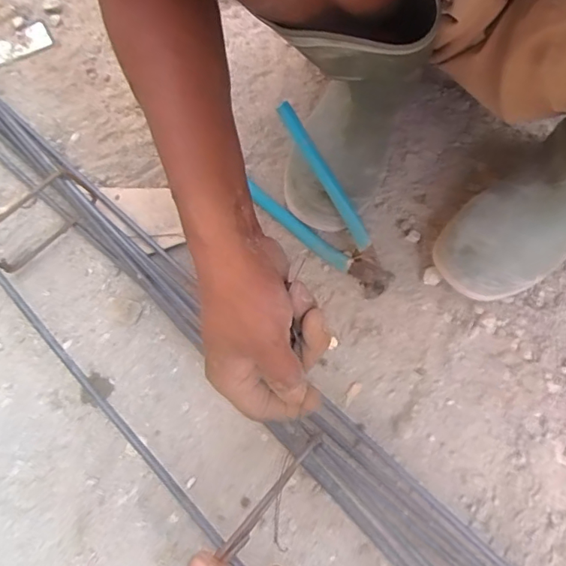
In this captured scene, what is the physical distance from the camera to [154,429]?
457mm

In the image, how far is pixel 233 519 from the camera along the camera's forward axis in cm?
44.5

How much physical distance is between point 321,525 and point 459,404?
0.161 m

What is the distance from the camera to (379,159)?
495mm

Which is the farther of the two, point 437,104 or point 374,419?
point 437,104

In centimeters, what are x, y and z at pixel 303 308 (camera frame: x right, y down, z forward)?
(1.4, 1.5, 31.7)

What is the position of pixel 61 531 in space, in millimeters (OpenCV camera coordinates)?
(-177, 196, 434)

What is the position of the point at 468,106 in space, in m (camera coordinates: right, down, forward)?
(0.228, -0.218, 0.565)

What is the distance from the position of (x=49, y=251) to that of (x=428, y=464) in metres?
0.417

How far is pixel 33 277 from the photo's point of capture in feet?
1.639

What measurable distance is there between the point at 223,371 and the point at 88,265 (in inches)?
10.63

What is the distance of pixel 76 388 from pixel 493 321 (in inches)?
15.73

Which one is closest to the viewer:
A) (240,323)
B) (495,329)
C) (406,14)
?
(240,323)

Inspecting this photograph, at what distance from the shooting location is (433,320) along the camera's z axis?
1.620ft

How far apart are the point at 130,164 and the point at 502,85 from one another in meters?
0.388

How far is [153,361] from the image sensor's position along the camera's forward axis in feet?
1.566

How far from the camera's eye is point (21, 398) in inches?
18.33

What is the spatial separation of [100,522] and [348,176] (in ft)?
1.237

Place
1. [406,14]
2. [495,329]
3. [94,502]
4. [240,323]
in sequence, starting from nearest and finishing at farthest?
[240,323] < [406,14] < [94,502] < [495,329]

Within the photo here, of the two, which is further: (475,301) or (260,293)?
(475,301)

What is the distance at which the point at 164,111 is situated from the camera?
12.03 inches

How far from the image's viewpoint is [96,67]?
56.9 centimetres

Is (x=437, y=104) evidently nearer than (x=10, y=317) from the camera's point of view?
No
